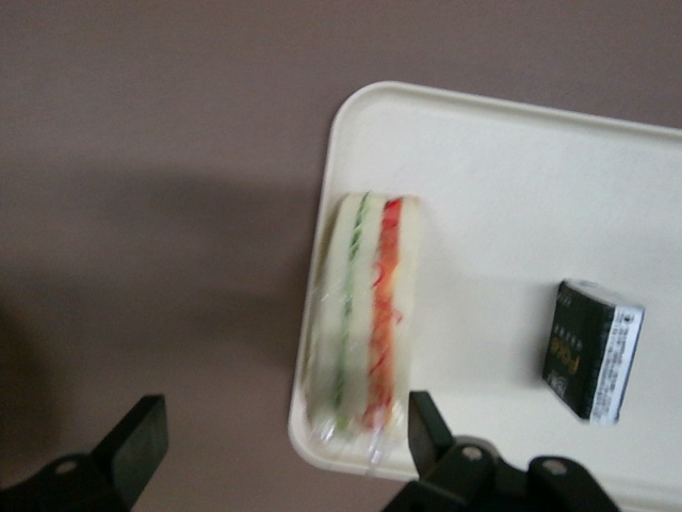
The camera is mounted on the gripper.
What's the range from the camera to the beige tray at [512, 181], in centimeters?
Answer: That's 26.7 centimeters.
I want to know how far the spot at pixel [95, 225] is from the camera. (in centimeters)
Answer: 28.0 centimeters, roughly.
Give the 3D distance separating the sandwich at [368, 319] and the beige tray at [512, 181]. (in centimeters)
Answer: Straight line: 13.4 centimeters.
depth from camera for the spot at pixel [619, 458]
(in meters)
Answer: Around 0.308 meters.
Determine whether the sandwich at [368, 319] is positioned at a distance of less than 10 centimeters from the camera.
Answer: No
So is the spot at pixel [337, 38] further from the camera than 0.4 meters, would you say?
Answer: No
